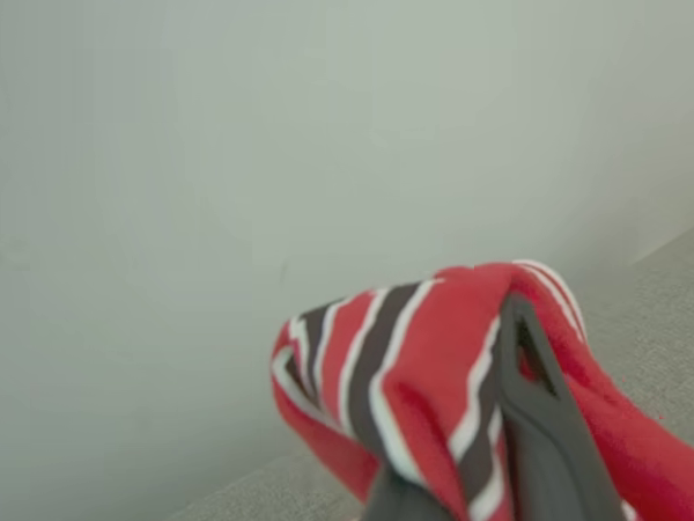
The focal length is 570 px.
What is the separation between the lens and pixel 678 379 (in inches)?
10.31

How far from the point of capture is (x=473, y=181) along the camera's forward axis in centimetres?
38.8

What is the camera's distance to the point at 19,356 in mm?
328

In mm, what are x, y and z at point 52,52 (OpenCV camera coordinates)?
(-129, -93, 277)

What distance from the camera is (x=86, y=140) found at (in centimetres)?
29.7

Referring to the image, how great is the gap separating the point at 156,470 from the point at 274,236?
6.48 inches

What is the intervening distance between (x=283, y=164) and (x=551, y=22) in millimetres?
202

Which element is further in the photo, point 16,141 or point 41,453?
point 41,453

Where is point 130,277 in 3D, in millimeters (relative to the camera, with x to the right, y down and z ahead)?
(-112, 8, 332)

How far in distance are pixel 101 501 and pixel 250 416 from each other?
0.095m

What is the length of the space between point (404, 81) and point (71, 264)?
0.203 meters

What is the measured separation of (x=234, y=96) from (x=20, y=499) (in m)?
0.254

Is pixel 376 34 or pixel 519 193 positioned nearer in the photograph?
pixel 376 34

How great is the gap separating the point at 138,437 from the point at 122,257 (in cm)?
11.6

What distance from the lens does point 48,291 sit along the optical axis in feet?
1.050

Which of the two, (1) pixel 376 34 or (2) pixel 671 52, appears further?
(2) pixel 671 52

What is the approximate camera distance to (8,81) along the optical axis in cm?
27.7

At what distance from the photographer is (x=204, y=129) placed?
313 millimetres

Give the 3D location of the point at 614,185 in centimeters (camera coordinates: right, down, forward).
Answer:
(22.3, -6.2, 44.3)

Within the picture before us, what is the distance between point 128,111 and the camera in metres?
0.298

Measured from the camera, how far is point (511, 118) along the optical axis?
1.242 feet
